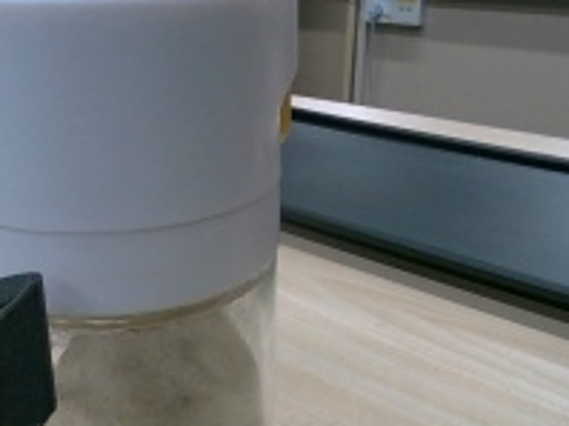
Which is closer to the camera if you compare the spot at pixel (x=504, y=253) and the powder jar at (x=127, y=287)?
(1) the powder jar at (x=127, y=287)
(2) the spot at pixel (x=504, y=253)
(1)
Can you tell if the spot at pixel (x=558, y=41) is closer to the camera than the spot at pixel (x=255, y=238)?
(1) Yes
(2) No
(2)
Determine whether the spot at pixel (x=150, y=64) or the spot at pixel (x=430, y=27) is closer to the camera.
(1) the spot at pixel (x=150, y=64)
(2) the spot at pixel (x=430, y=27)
(1)
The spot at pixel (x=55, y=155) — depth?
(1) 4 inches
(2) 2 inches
(1)
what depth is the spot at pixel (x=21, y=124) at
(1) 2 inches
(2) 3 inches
(2)
